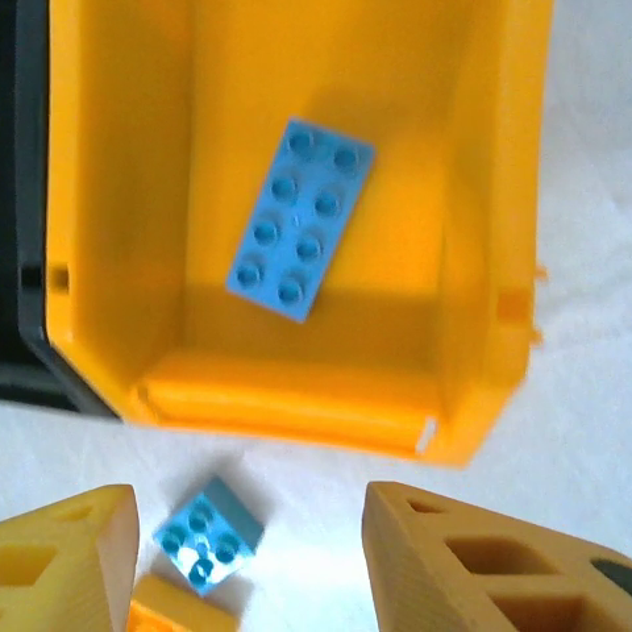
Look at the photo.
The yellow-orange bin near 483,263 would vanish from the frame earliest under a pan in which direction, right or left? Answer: left
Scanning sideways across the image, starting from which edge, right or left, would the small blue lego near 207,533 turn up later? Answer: right
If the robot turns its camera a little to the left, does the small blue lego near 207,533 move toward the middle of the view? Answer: yes
